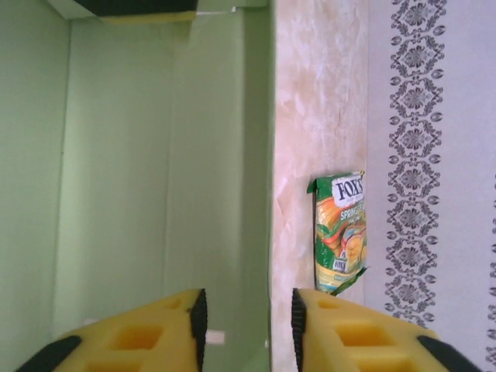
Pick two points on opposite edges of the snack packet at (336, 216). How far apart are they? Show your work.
Physical size ≈ 13.3 cm
Endpoints: (335, 175), (339, 287)
Apparent size = √((339 − 335)² + (287 − 175)²) = 112 px
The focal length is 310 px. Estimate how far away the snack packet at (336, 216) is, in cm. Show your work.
Depth = focal length × physical size / apparent size = 310 × 13.3 / 112 = 36.8 cm
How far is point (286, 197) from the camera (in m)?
0.31
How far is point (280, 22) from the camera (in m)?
0.29
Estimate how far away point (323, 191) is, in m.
0.34
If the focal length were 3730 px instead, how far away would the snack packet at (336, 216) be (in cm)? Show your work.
Depth = focal length × physical size / apparent size = 3730 × 13.3 / 112 = 442.9 cm
